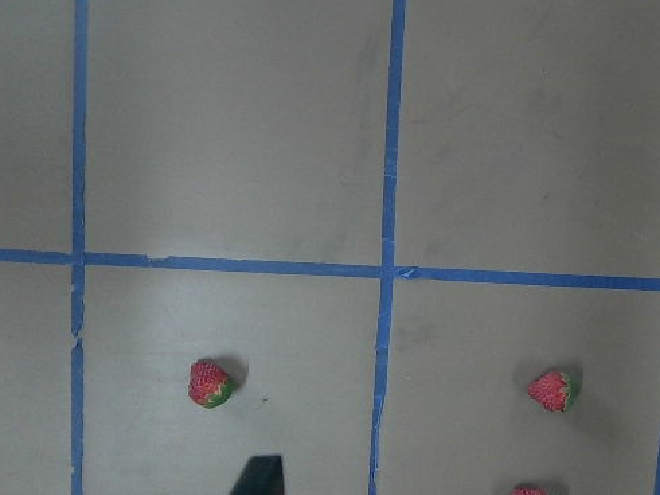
(1) Does the strawberry at (210, 388) fit in 10 millimeters of space side to side?
Solution: No.
